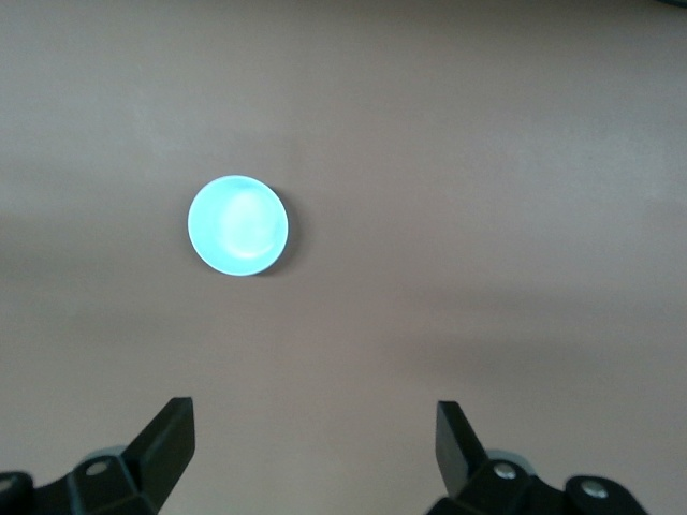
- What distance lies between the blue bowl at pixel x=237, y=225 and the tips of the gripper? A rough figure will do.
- The fingertips are 41cm from the blue bowl at pixel x=237, y=225.
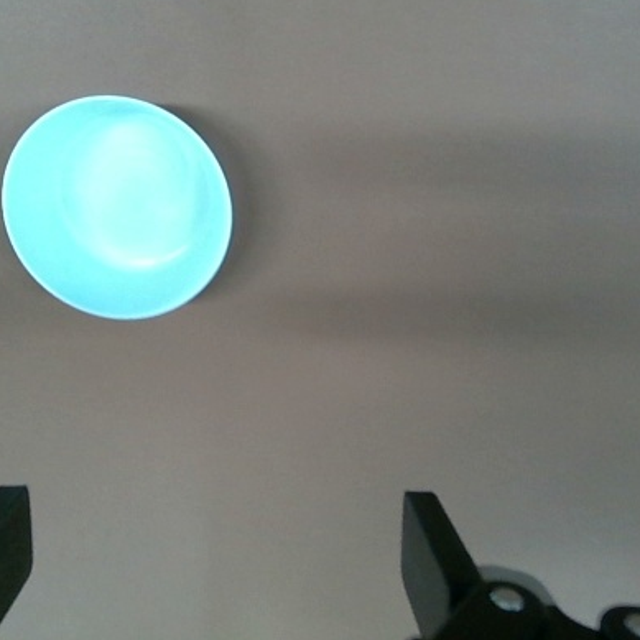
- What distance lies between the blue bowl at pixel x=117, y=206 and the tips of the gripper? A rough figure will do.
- The fingertips are 24cm from the blue bowl at pixel x=117, y=206.
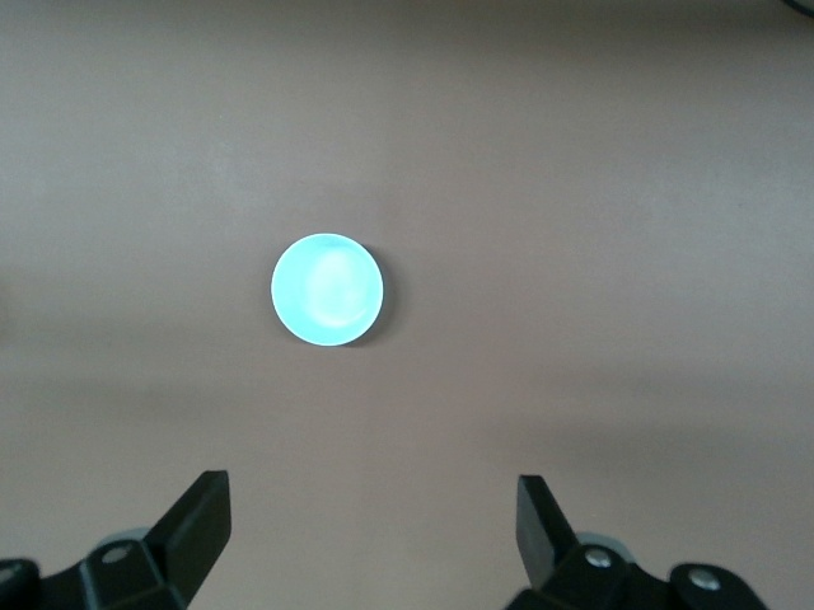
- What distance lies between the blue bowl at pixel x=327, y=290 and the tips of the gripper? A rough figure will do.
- The fingertips are 41cm from the blue bowl at pixel x=327, y=290.
